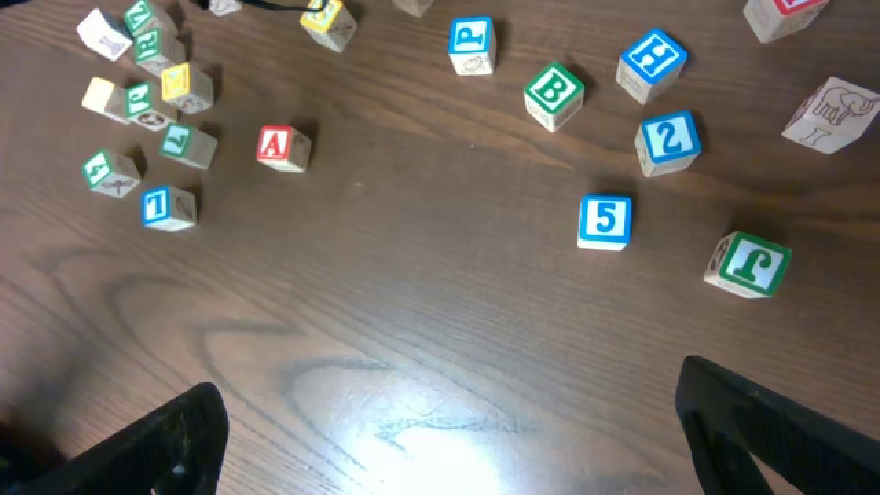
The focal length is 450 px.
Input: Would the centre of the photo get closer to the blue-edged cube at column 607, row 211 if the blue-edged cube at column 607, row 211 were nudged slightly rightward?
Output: no
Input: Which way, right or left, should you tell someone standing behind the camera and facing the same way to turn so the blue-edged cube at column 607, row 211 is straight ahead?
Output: right
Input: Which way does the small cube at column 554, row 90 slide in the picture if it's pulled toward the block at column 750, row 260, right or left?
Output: right
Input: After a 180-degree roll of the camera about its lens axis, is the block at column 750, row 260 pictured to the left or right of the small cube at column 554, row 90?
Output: left
